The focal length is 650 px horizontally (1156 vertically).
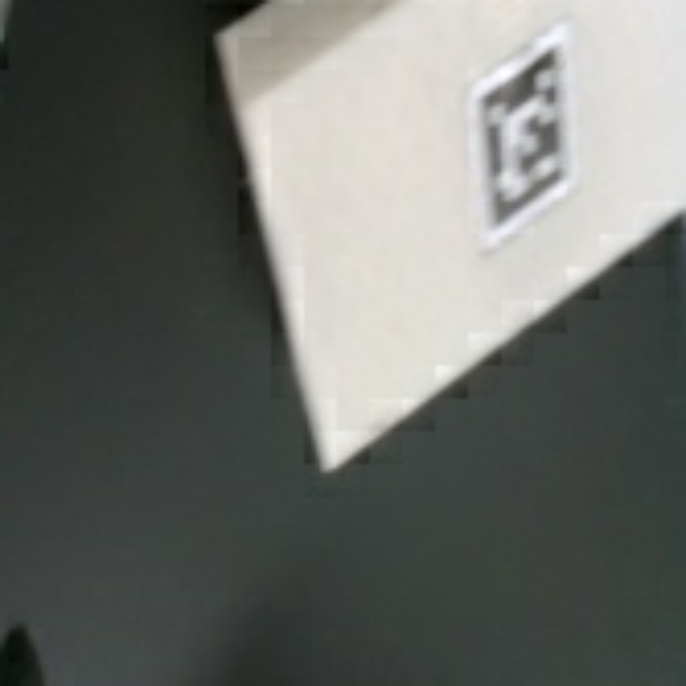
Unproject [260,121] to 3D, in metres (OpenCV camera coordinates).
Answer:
(-0.017, -0.025, 0.131)

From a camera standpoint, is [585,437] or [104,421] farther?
[585,437]

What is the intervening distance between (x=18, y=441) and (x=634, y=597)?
22.9 centimetres

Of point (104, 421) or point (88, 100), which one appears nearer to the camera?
point (88, 100)

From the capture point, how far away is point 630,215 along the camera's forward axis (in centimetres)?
16.8

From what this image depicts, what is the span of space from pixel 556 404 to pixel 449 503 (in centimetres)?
4.1

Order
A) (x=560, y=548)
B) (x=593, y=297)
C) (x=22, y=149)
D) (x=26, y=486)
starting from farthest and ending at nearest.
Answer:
1. (x=560, y=548)
2. (x=593, y=297)
3. (x=26, y=486)
4. (x=22, y=149)

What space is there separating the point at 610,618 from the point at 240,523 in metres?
0.158

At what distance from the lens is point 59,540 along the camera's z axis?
18.0cm

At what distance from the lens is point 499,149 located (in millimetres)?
150

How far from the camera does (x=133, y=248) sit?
16.3cm

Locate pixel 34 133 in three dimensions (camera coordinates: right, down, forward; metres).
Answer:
(-0.070, -0.027, 0.149)

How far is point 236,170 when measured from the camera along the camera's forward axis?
16.5cm

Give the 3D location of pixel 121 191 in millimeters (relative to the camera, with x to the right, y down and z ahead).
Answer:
(-54, -21, 158)

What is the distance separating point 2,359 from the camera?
16.1cm

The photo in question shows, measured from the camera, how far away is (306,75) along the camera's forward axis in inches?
5.17

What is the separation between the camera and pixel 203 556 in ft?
0.643

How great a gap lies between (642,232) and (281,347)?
0.098 m

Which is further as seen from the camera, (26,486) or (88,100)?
(26,486)

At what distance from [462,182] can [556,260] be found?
32mm

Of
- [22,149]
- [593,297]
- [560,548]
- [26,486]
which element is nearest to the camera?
[22,149]

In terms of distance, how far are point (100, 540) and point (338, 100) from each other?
10.3 cm

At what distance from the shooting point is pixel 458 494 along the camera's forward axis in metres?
0.220
